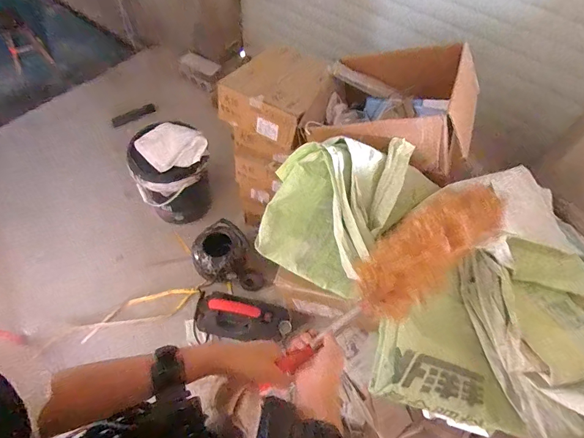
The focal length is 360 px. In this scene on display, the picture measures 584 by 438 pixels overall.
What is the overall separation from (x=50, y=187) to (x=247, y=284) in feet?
3.827

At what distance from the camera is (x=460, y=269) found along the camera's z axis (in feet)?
3.087

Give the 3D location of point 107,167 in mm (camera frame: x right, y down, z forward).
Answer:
(-948, -263, 1811)

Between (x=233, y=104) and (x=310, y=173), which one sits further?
(x=233, y=104)

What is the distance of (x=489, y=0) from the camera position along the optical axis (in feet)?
5.108

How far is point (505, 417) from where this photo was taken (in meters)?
0.825

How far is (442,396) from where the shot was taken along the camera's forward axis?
0.797 meters

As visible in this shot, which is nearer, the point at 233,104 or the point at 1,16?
the point at 233,104

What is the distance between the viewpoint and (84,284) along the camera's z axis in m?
1.580

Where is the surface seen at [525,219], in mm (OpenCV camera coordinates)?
(617, 2, 968)

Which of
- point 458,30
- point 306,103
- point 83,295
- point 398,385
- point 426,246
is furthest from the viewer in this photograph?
point 458,30

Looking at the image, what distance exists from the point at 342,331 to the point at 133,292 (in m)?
0.902

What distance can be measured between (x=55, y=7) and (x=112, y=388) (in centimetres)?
250.7

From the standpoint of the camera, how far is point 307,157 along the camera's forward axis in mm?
918

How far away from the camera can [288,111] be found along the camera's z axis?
1.107m

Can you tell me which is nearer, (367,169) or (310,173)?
(367,169)

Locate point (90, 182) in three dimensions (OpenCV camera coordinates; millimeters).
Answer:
(-1034, -187, 1799)

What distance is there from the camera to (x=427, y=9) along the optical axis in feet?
5.910

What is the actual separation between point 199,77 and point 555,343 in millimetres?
1977

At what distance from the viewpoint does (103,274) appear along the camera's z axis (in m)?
1.601

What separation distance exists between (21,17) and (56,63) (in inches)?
12.35

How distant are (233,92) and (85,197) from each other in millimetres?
1088

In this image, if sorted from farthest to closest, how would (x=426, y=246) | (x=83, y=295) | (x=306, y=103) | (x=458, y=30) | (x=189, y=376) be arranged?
(x=458, y=30), (x=83, y=295), (x=306, y=103), (x=426, y=246), (x=189, y=376)
